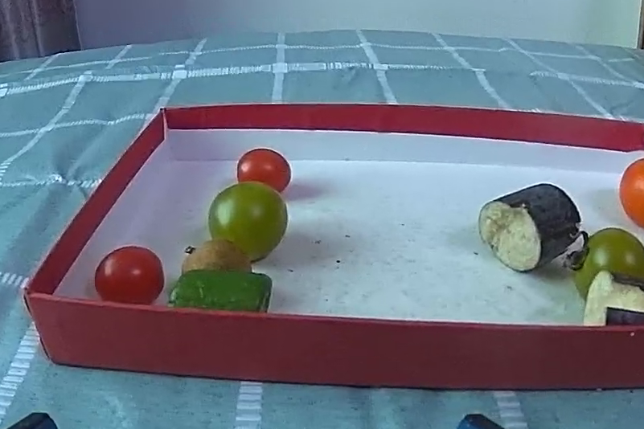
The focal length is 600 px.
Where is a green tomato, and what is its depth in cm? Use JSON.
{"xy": [250, 215], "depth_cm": 25.2}
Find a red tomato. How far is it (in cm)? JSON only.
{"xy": [129, 274], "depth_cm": 23.2}
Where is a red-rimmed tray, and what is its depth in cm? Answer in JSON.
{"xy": [393, 292], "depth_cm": 24.3}
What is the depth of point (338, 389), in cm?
20.3
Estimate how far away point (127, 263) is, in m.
0.234
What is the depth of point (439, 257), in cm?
26.2
